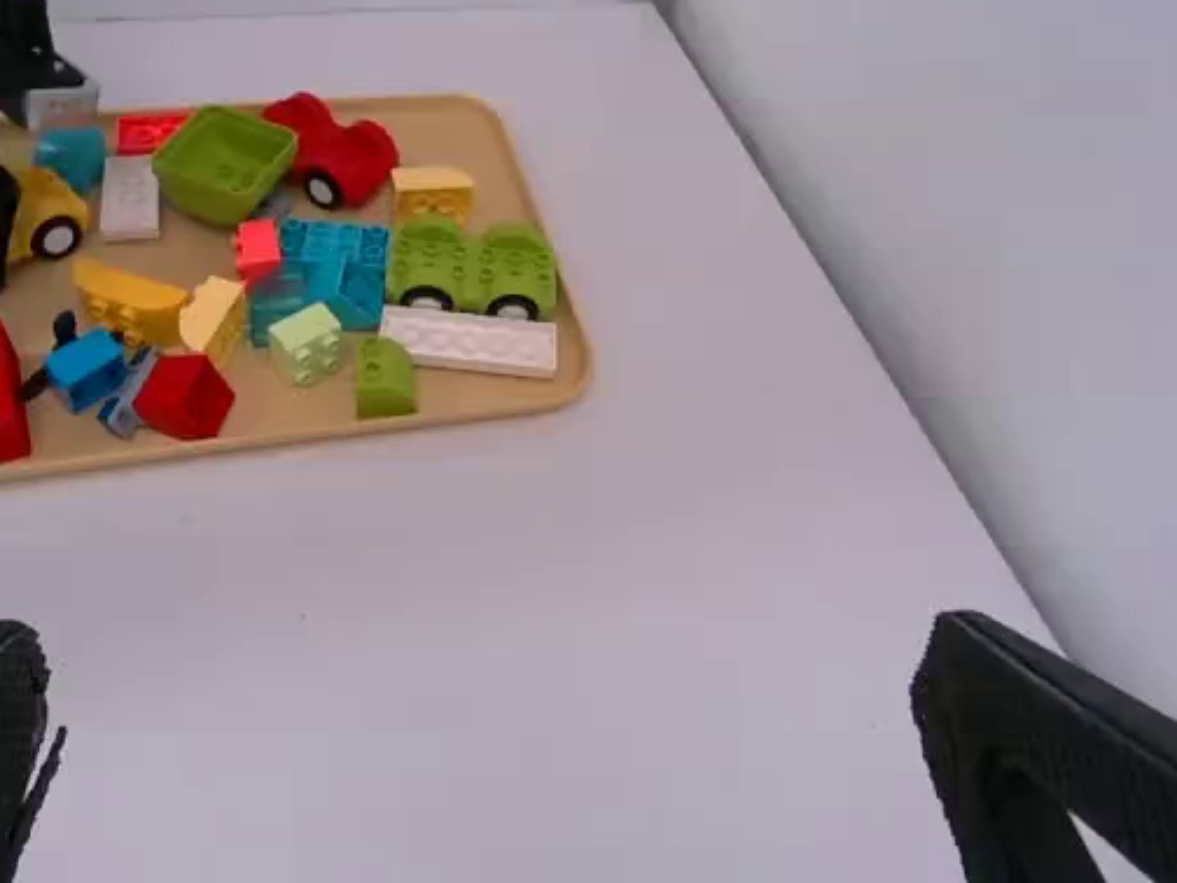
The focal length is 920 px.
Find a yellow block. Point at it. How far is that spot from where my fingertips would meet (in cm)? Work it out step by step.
Where the fingertips would meet: at (488, 669), depth ≈ 9.5 cm
Yellow block: at (134, 304), depth ≈ 45.8 cm
Ahead = object depth - fingertip depth = 45.8 - 9.5 = 36.3 cm
Right of the fingertips ≈ -17.5 cm
Down from the fingertips ≈ -4.9 cm
Straight-line distance = √(ahead² + right² + down²) = √(36.3² + (-17.5)² + (-4.9)²) = 40.6 cm
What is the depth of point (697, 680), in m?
0.404
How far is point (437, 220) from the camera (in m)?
0.533
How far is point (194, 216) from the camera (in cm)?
54.7
